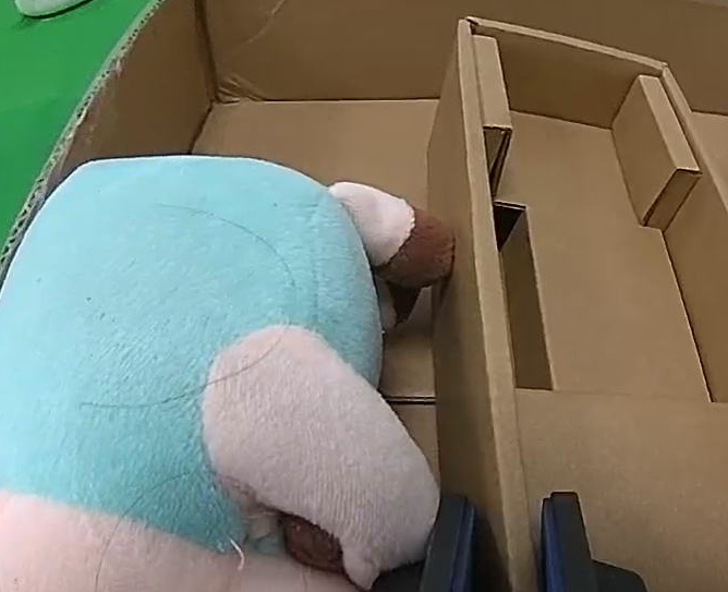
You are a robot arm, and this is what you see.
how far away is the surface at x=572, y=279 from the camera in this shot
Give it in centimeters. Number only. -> 18.8
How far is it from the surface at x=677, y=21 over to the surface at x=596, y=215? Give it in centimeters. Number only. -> 13.5
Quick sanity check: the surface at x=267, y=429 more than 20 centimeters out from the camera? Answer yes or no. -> No.
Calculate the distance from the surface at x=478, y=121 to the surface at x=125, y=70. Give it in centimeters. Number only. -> 12.9
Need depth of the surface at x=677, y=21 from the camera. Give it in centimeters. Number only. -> 26.5
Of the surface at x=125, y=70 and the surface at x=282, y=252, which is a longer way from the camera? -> surface at x=125, y=70
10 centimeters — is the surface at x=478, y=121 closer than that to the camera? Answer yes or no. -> No.
